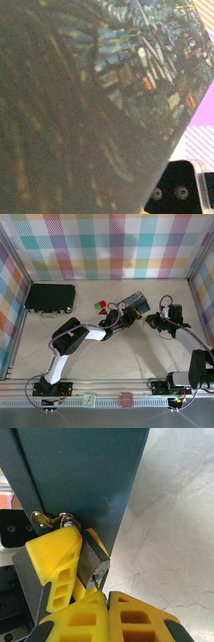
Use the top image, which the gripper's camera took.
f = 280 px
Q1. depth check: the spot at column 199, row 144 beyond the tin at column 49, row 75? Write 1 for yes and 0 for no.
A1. 1

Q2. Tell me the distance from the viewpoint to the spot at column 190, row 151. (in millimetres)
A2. Approximately 554 mm

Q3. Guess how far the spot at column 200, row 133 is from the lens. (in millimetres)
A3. Approximately 554 mm

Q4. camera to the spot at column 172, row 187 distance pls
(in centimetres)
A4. Approximately 20.2 cm

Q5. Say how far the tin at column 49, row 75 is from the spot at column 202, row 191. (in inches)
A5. Approximately 6.8 in

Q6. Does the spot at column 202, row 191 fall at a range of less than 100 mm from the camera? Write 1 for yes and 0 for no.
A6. 0

